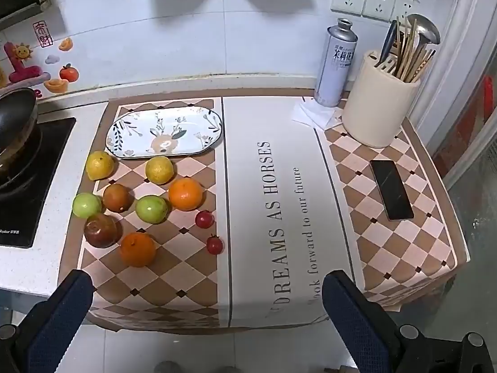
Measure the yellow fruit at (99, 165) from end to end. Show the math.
Physical size ≈ 6.0 cm
Edges: (99, 151), (99, 179)
Size in pixels = 179 − 151 = 28 px
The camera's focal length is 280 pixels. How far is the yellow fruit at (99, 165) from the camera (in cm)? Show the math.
Depth = focal length × physical size ÷ size in pixels = 280 × 6.0 ÷ 28 = 60.0 cm
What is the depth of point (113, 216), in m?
0.541
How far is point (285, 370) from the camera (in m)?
0.970
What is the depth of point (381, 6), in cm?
47.4
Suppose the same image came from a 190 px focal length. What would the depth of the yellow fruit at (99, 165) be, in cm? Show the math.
Depth = focal length × physical size ÷ size in pixels = 190 × 6.0 ÷ 28 = 40.7 cm
